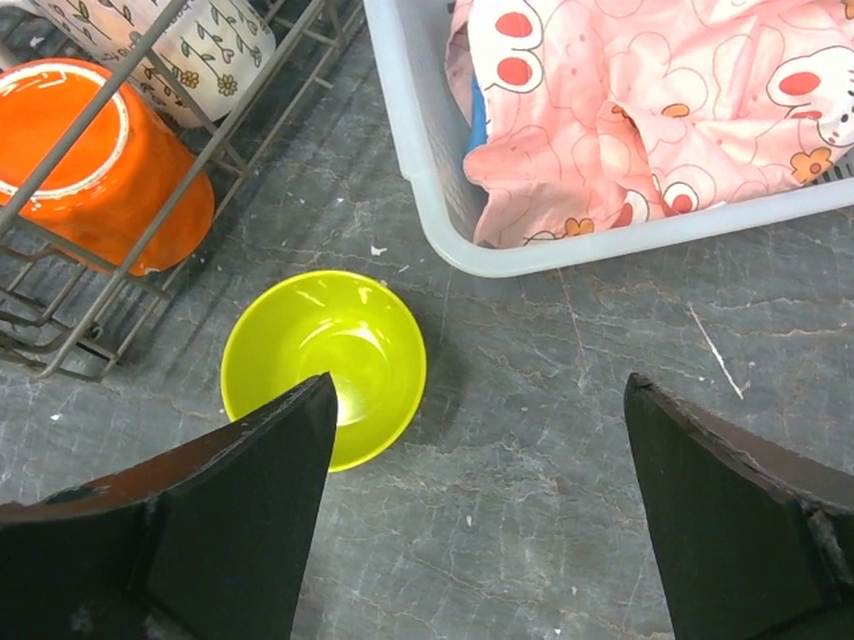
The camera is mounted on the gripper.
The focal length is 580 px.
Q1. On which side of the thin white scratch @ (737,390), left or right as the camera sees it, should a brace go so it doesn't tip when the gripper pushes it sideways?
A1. right

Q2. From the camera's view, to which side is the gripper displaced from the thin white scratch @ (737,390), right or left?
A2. left

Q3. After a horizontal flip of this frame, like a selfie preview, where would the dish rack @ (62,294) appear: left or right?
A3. right

